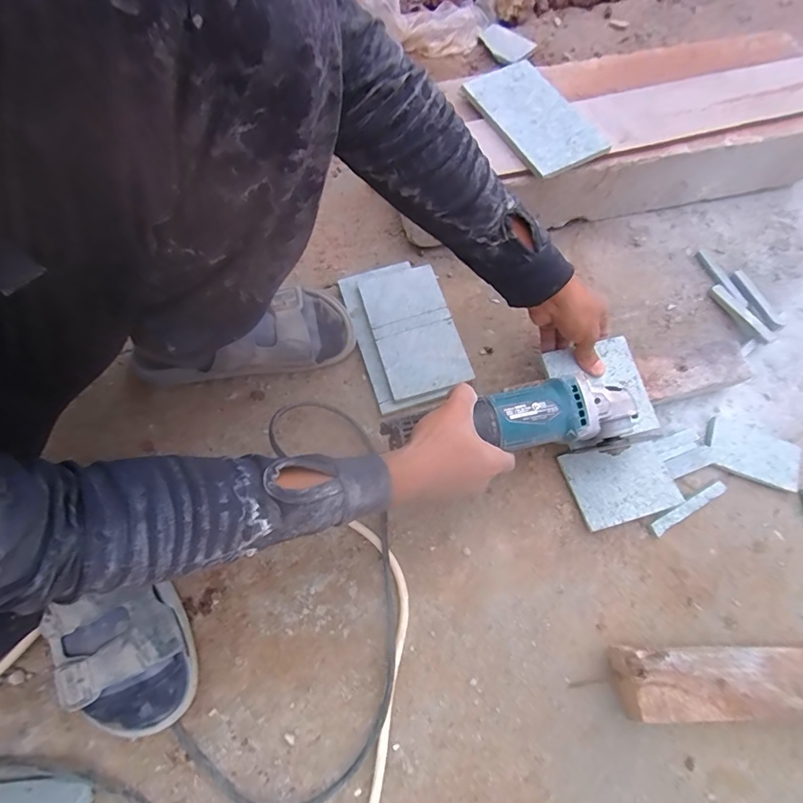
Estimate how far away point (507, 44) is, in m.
0.783
